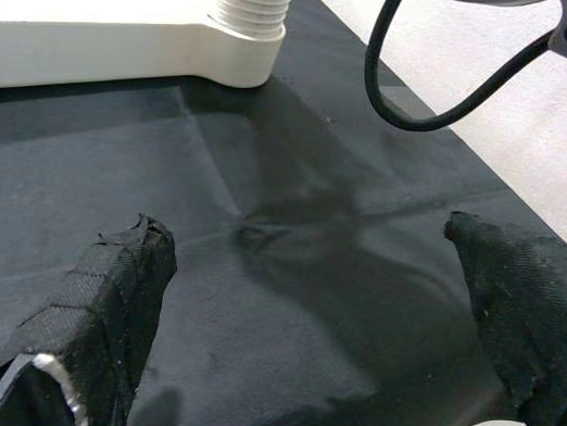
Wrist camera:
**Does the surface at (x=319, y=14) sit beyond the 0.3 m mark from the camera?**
Yes

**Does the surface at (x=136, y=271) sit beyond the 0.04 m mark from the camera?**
Yes

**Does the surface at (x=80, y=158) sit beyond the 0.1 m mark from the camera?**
Yes

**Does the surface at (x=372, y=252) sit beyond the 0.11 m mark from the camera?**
Yes

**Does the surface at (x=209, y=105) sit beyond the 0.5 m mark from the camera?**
No

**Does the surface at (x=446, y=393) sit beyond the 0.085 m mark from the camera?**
Yes

